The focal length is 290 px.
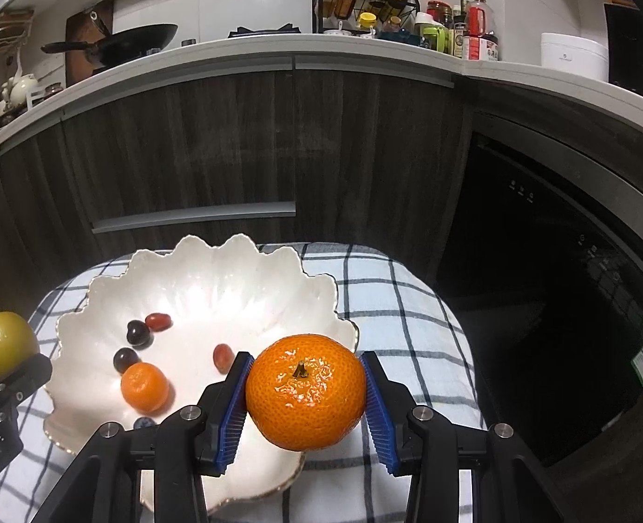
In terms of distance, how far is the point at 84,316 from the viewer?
0.217 meters

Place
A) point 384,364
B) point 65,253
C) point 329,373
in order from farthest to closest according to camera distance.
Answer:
point 65,253
point 384,364
point 329,373

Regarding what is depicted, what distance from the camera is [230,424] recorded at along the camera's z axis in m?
0.071

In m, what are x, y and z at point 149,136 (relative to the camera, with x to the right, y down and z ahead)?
(-0.378, -0.289, 0.515)

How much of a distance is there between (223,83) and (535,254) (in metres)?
0.671

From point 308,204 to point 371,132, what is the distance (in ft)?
0.736

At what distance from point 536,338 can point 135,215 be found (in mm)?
930

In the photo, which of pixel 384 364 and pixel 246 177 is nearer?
pixel 384 364

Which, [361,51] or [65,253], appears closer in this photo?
[361,51]

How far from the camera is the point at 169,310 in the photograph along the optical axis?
0.950ft

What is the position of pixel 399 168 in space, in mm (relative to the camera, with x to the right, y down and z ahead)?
(184, -221, 634)

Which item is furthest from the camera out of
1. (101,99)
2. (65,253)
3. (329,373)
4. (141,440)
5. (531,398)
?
(65,253)

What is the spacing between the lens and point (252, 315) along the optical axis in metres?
0.295

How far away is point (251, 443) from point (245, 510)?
5.7 centimetres

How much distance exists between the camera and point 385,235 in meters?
0.743

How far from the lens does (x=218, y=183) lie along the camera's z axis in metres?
0.612

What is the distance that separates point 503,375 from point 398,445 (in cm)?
58.6

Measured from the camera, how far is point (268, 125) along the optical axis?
1.805 feet

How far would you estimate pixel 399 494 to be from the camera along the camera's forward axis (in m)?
0.154

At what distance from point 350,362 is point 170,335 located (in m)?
0.249

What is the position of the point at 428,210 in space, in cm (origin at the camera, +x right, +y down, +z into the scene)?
(27.9, -13.6, 70.7)

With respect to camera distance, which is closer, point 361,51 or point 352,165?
point 361,51

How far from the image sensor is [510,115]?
0.407 m
